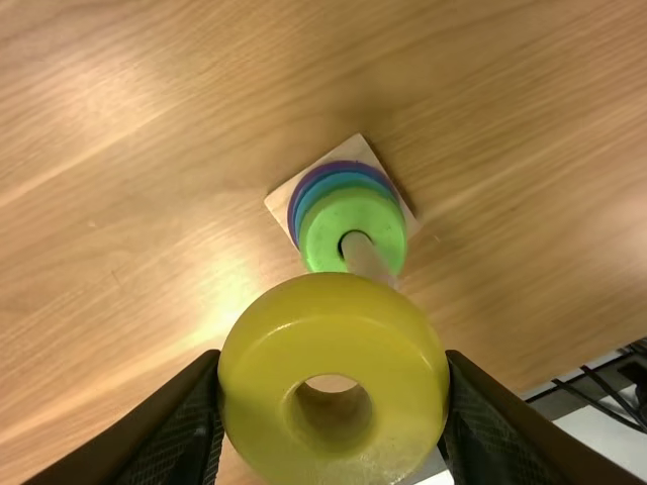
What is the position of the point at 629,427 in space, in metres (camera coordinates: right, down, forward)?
(0.276, 0.171, 0.358)

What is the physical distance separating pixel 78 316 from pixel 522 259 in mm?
360

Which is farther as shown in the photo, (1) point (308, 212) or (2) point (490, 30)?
(2) point (490, 30)

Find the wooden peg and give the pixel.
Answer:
(366,259)

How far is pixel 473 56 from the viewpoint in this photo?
0.28 metres

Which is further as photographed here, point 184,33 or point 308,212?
point 184,33

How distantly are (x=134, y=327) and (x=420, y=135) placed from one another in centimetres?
27.1

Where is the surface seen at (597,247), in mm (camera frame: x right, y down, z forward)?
(221, 5, 319)

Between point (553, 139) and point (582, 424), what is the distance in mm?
262

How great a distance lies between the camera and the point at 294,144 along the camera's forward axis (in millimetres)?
293

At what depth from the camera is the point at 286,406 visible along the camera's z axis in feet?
0.26

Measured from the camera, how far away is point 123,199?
296mm

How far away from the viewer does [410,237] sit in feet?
1.02

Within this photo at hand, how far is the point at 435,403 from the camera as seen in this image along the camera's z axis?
0.08 meters

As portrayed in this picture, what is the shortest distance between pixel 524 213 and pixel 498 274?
0.05 m

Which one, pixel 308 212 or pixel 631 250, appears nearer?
pixel 308 212

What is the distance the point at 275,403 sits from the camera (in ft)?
0.25

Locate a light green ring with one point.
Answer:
[322, 227]

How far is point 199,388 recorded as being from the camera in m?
0.08

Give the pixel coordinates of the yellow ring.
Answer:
[334, 302]
